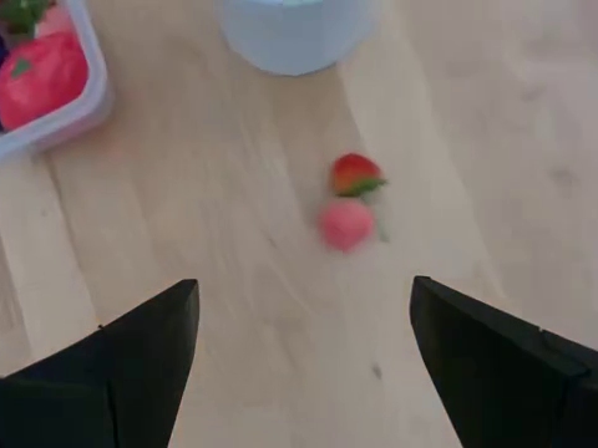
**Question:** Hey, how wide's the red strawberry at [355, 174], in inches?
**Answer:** 1.1 in

